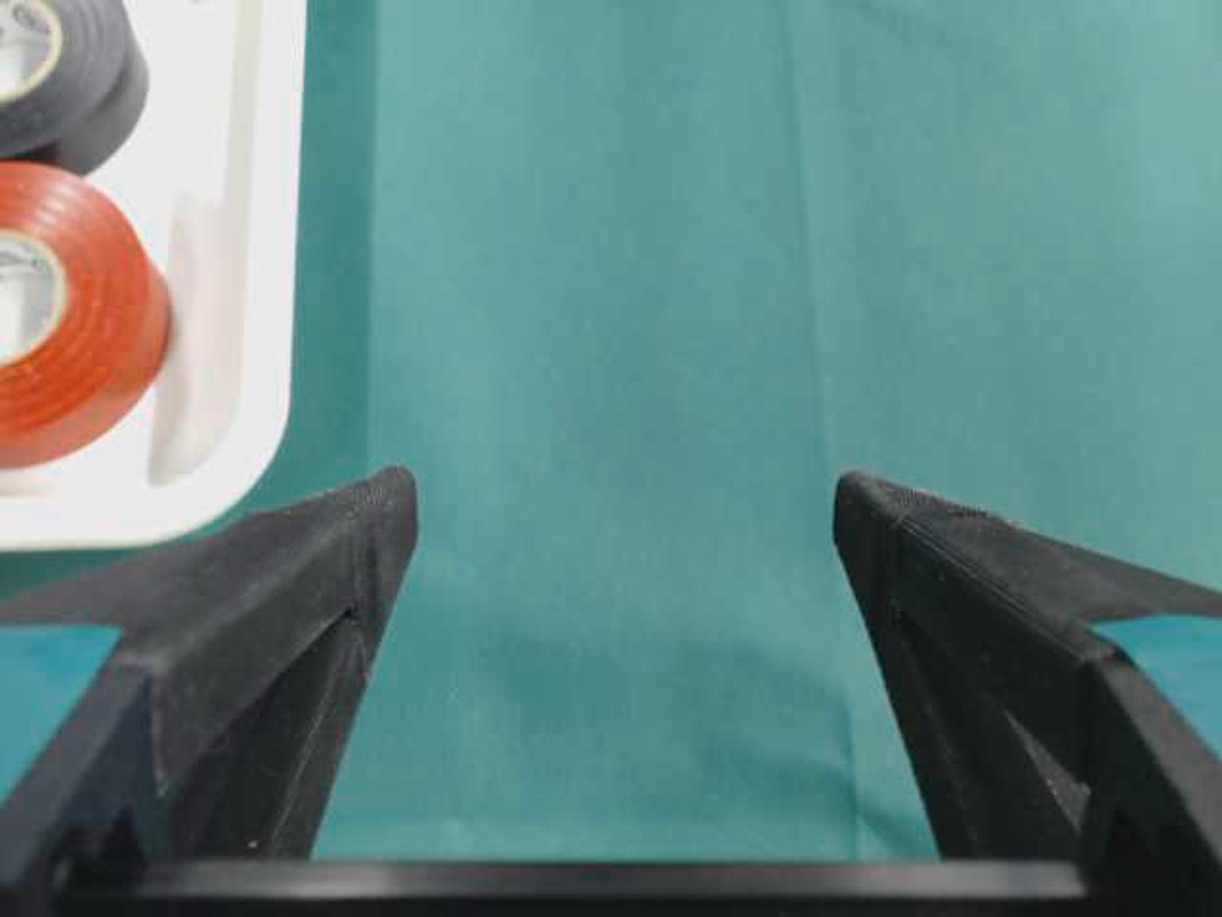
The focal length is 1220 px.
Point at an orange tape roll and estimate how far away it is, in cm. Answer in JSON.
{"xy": [83, 291], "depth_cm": 28.9}
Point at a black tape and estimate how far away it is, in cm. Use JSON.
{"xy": [79, 115], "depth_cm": 30.5}
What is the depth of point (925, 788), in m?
0.133
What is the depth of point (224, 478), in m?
0.256
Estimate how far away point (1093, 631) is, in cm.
9.8
